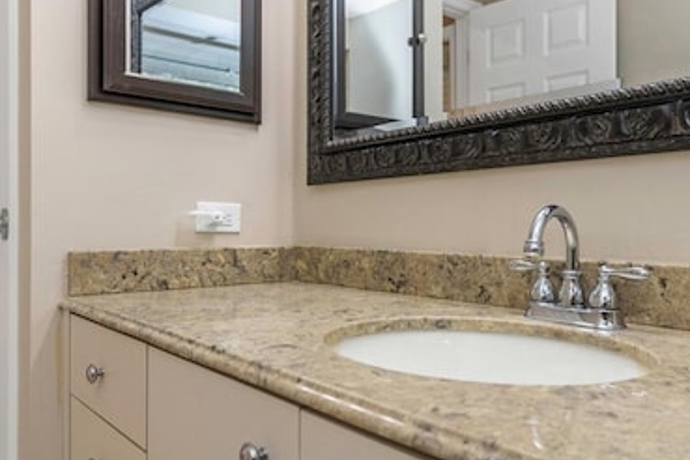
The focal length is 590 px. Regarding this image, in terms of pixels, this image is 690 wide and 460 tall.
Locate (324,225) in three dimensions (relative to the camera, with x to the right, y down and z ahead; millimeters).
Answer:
(-49, -12, 1539)

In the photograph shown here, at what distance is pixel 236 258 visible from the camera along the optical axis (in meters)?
1.53

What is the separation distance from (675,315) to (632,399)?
42cm

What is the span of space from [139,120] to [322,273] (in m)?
0.56

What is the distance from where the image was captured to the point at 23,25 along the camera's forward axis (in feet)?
4.31

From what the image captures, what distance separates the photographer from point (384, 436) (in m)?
0.49

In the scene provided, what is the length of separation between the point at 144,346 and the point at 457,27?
849 millimetres

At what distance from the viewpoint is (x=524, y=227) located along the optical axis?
107cm

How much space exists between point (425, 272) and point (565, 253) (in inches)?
13.0

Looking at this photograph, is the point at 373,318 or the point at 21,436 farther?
the point at 21,436

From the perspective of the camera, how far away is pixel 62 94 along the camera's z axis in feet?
4.32

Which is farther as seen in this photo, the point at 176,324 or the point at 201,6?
the point at 201,6

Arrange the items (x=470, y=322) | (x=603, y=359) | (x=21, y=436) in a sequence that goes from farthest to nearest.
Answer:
(x=21, y=436) > (x=470, y=322) > (x=603, y=359)

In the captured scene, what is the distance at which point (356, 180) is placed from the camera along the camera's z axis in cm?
143

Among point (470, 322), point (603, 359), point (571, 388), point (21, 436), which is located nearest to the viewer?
point (571, 388)

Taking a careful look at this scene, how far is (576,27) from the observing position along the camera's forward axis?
0.99 m

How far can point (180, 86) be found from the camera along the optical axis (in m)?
1.44

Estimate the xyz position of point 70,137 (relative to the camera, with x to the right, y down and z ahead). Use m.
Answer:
(-0.58, -0.20, 1.32)

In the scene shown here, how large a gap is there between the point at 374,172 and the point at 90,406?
741 millimetres

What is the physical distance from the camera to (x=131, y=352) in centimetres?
98

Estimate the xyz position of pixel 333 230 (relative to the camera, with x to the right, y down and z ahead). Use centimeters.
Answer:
(-2, 0, 151)

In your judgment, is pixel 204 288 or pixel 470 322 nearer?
pixel 470 322

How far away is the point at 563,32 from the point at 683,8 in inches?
7.8
